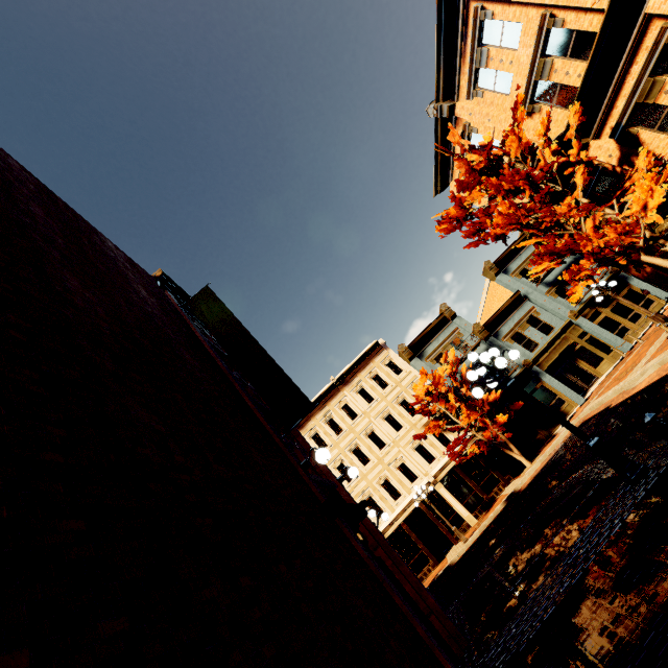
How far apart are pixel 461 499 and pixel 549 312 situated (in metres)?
15.4

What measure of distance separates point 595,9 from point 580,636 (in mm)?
17889

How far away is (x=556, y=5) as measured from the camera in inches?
486

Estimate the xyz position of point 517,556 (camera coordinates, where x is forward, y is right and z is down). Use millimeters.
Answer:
(8680, 4760, 5791)

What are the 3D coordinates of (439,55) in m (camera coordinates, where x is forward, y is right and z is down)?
(16.41, 5.20, -13.66)

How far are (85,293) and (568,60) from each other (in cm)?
1854

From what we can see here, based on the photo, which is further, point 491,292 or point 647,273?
point 491,292

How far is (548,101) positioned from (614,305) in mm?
16627

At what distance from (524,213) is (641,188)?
3.28 meters

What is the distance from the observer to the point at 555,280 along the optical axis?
26391 mm

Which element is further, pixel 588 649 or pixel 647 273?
pixel 647 273

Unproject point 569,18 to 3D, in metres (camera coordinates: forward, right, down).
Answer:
(12.31, 8.68, -11.64)

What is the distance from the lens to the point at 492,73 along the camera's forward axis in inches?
623

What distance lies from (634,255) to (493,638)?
12611mm

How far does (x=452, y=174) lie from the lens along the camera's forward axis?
21.7 meters

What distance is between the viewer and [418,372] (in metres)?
26.2

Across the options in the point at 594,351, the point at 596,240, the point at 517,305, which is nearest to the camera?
the point at 596,240

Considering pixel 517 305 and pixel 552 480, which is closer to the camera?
pixel 552 480

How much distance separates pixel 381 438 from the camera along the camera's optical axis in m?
24.5

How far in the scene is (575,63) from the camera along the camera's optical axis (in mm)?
13086

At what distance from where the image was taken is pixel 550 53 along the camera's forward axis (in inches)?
535

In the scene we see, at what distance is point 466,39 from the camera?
15508 mm

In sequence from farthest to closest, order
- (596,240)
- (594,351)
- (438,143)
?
1. (594,351)
2. (438,143)
3. (596,240)
